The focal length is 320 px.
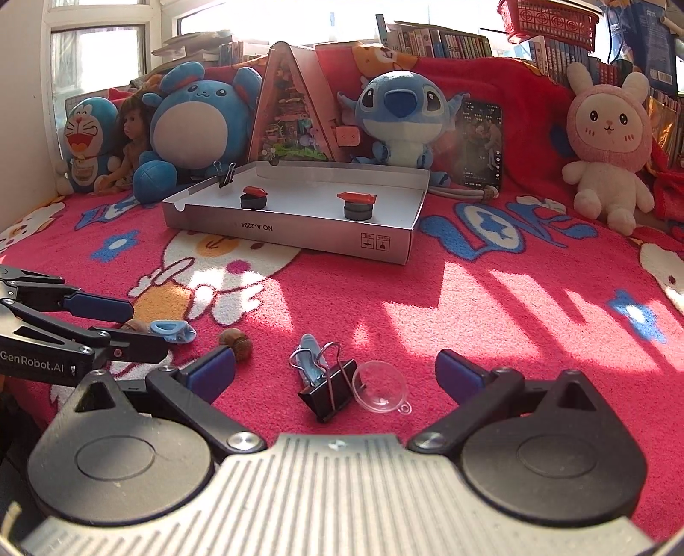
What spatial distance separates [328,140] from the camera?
0.476 metres

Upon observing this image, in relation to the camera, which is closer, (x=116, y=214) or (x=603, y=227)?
(x=603, y=227)

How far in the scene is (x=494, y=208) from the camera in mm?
406

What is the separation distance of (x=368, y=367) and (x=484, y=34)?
2.208 feet

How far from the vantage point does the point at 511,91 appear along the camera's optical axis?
431 millimetres

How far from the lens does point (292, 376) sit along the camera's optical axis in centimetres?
18.2

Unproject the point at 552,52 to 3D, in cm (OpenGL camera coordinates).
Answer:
(40.4, 41.5, -39.0)

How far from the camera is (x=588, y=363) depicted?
6.45 inches

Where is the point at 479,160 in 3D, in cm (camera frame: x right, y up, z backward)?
(24.1, 19.1, -48.2)

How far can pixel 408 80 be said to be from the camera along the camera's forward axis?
0.403 meters

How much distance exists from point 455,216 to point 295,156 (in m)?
0.288

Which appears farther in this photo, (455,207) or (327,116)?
(327,116)

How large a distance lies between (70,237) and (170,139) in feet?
0.803

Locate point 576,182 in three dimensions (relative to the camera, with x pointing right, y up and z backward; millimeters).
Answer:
(401, 152, -412)

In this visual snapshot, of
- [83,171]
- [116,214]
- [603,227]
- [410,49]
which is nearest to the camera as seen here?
[603,227]

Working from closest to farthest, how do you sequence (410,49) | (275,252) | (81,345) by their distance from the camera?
(81,345)
(275,252)
(410,49)

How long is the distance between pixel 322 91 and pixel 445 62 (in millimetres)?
238

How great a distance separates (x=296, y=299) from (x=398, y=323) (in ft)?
0.265

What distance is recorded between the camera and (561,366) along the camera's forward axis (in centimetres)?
16.6

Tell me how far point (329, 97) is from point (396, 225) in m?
0.310

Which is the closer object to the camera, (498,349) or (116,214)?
(498,349)

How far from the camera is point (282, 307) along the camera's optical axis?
23.6 cm

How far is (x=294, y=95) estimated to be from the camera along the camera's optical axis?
1.534 ft
